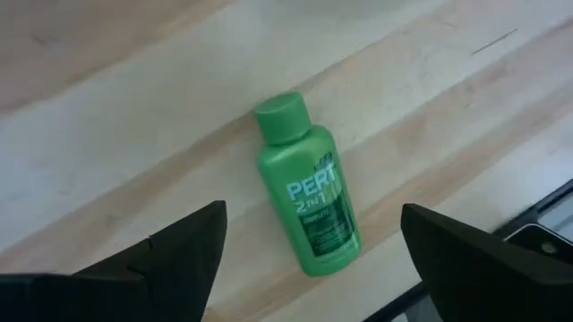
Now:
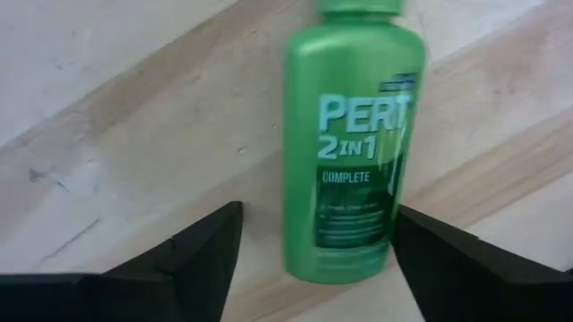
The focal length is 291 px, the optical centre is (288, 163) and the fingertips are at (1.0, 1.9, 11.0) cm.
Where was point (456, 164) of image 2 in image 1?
[385, 193]
